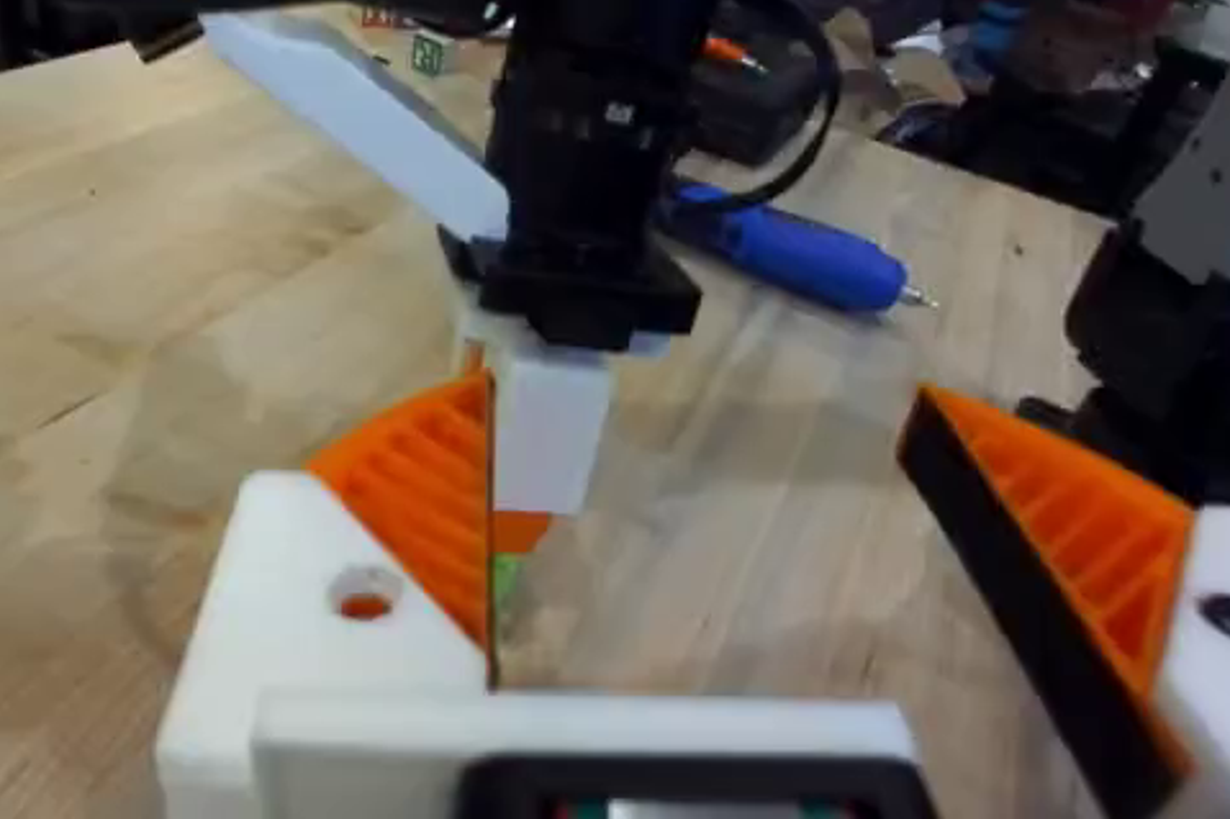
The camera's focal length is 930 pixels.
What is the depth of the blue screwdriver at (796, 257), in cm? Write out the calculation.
True size ~ 4.5 cm
Edges: (785, 290), (810, 222)
Apparent size = sqrt((810 - 785)**2 + (290 - 222)**2) = 72 px
Distance = focal length * true size / apparent size = 930 * 4.5 / 72 = 58.1 cm
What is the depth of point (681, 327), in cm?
27.0
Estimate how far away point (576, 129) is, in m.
0.260
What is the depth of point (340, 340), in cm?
47.9
